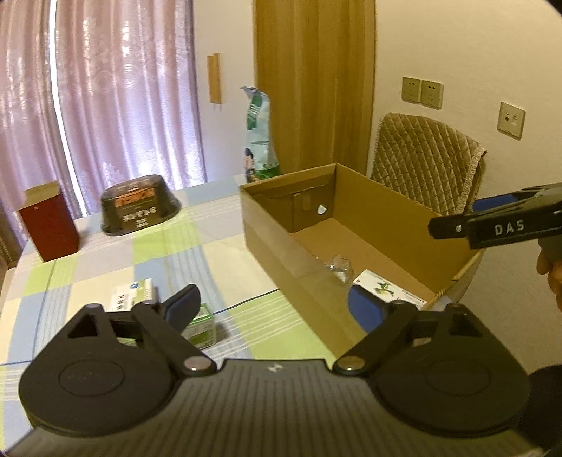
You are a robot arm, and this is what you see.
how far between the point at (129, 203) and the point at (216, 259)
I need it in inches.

9.9 inches

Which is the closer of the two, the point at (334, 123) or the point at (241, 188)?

the point at (241, 188)

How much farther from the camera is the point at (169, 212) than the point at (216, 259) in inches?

4.7 inches

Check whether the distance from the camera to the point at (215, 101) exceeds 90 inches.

no

